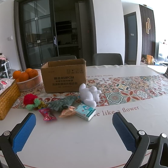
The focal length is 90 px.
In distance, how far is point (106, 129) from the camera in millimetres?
291

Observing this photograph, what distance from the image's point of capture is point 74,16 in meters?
2.81

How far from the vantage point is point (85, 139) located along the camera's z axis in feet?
0.86

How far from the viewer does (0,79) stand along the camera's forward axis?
0.35 m

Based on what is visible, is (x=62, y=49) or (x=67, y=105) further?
(x=62, y=49)

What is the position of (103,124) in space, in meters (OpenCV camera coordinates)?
(0.074, 0.147, 0.310)

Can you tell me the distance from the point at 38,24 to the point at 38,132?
1.87 m

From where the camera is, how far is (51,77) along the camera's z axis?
45.8 cm

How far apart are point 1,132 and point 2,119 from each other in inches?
3.38

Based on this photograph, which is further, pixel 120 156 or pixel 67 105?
pixel 67 105

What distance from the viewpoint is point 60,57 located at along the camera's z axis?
0.91 metres

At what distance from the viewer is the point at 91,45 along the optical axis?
178.9 centimetres

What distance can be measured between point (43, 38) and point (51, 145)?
1815 mm

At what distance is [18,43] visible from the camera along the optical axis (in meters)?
1.38

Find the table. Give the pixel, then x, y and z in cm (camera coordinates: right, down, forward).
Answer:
[87,140], at (1.5, 17.9, 25.6)

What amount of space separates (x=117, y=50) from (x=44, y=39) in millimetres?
1439

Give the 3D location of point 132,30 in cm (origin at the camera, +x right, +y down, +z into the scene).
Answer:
(180.1, -194.5, 265.5)

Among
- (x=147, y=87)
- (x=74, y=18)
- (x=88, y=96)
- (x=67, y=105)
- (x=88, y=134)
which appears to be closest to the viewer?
(x=88, y=134)
